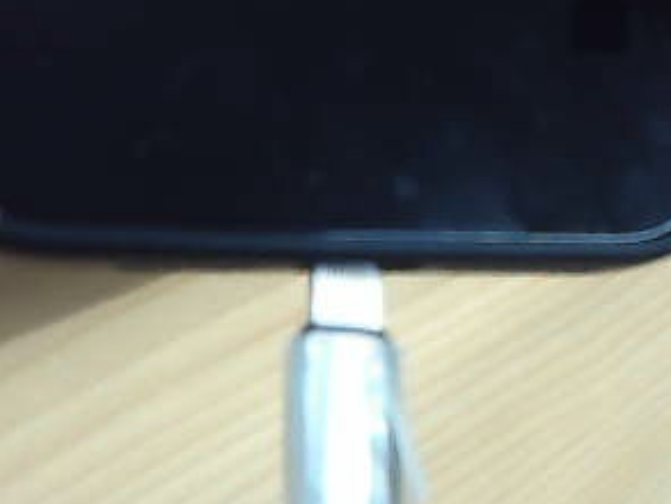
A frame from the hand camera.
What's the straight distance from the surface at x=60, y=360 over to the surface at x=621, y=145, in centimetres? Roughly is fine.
roughly 11 cm
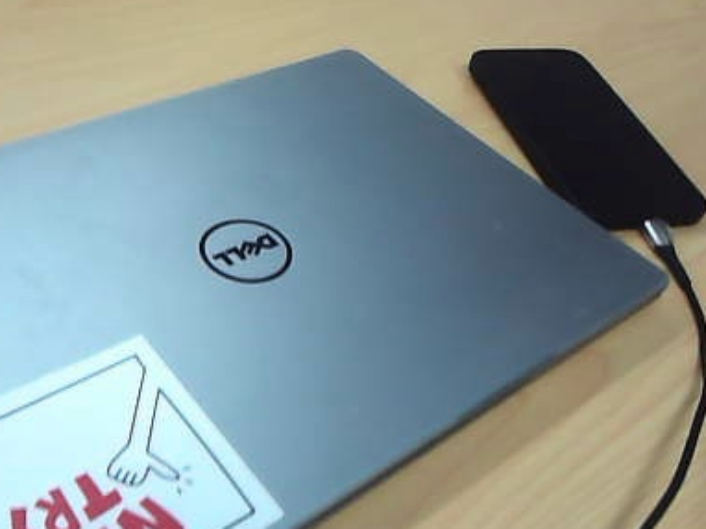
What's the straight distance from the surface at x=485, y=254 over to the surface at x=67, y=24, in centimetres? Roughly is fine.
roughly 30 cm
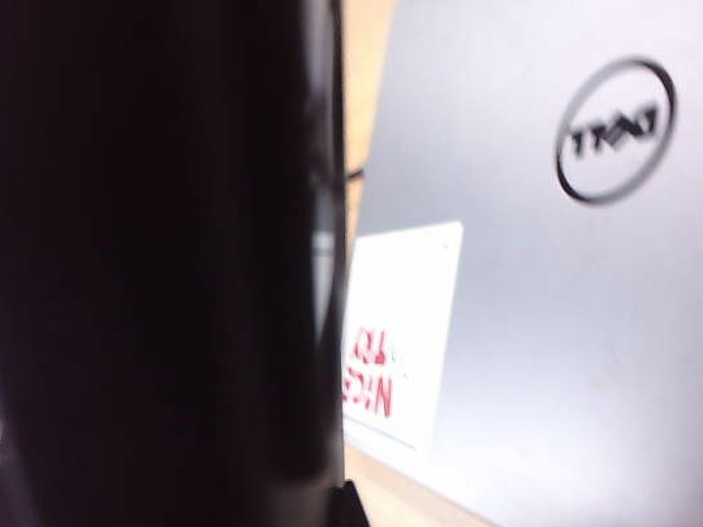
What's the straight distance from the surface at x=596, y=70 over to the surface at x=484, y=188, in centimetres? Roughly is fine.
roughly 5 cm
